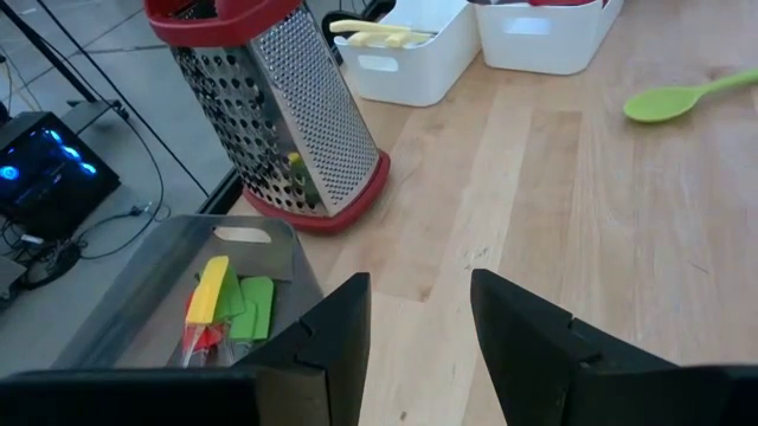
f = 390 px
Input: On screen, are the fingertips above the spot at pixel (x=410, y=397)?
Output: Yes.
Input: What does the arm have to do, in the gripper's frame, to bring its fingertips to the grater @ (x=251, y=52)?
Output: Shift 0.096 m to the left, 0.072 m up and 0.176 m forward.
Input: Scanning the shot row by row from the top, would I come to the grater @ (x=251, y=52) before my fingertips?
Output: Yes.
